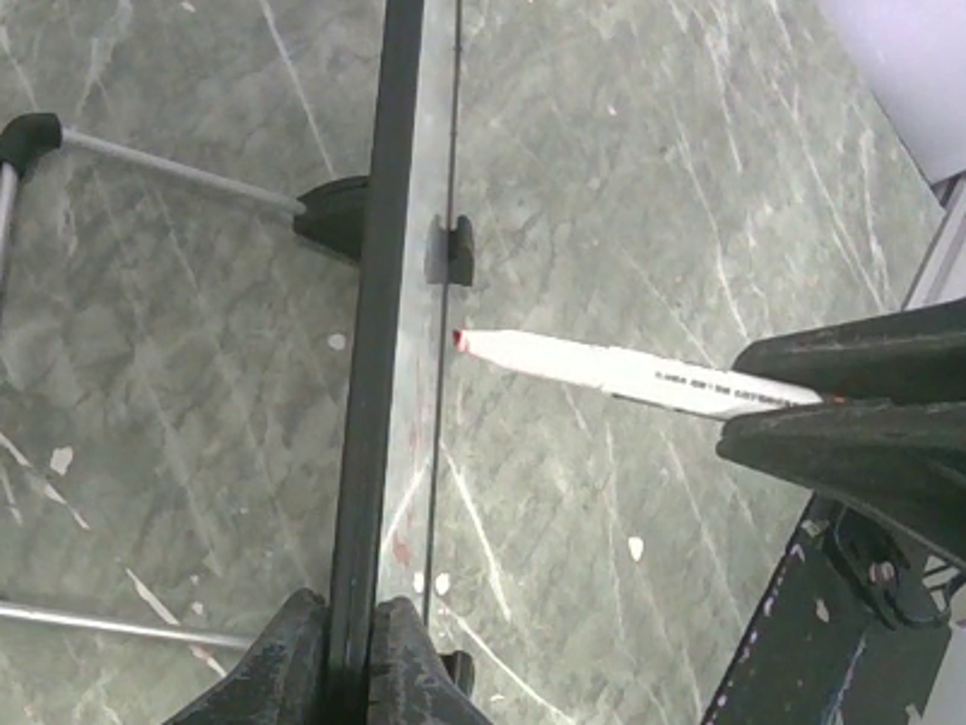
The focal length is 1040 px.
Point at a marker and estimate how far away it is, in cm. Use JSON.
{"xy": [687, 388], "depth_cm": 20.1}
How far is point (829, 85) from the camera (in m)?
0.643
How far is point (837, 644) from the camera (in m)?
0.504
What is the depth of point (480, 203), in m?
0.432
